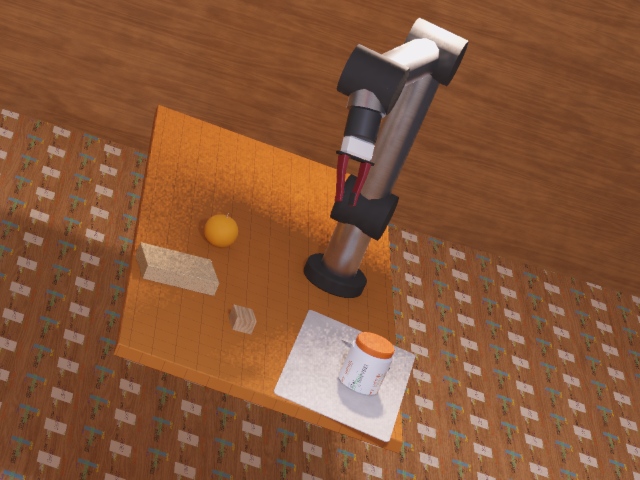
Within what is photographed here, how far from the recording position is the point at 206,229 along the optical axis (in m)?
5.42

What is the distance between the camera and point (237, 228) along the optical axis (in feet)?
17.82

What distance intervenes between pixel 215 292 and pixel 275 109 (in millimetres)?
2545

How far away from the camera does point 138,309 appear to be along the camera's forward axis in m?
5.01

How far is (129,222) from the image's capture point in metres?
7.16

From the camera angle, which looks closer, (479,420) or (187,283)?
(187,283)

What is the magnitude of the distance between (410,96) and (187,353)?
80.6cm

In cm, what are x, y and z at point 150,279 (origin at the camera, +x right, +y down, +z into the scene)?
(-35.3, 8.2, 515.4)

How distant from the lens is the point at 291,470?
6187 millimetres

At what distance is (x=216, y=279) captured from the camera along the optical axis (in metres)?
5.20

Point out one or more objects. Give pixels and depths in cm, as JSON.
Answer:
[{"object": "block", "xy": [242, 319], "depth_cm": 508.8}, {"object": "box", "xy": [177, 269], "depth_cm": 517.4}]

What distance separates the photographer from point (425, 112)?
534.2cm

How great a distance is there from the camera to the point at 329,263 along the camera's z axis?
545.7 cm

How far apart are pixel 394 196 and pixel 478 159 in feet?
8.17

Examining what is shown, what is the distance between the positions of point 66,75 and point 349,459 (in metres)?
1.80

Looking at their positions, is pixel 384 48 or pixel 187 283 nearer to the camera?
pixel 187 283

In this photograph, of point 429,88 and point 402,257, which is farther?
point 402,257

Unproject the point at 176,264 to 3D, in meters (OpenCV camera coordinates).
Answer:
(-0.301, 0.051, 5.194)
